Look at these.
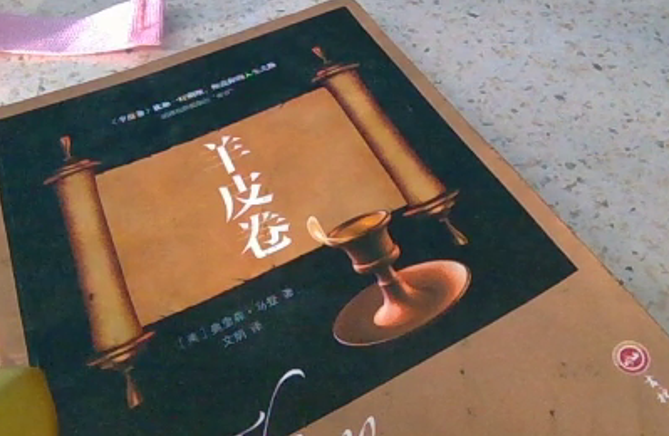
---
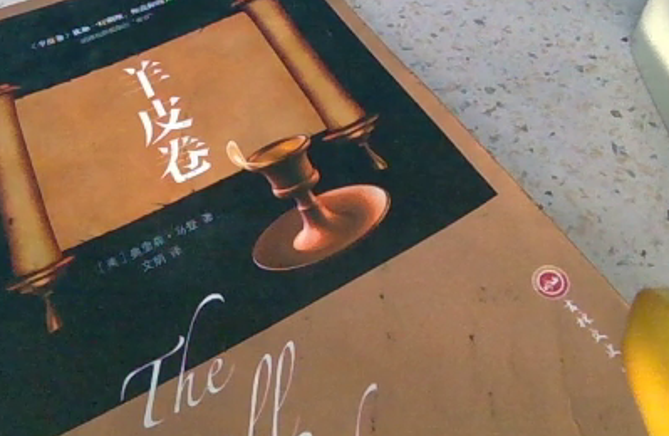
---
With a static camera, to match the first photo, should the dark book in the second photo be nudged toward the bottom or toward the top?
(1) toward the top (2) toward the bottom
(2) toward the bottom
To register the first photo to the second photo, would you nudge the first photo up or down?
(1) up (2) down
(1) up
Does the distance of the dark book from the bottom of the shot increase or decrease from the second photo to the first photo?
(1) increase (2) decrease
(2) decrease
